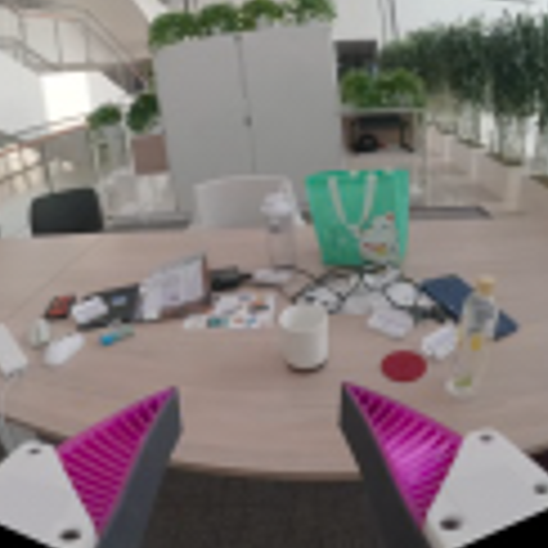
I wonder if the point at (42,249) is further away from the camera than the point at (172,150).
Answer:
No
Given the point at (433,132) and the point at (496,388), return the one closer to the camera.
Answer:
The point at (496,388)
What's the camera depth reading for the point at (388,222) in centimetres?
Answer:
About 99 cm
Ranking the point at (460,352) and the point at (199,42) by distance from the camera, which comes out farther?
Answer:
The point at (199,42)
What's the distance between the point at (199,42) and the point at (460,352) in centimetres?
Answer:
About 321 cm
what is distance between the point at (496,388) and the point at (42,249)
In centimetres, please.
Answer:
About 166 cm
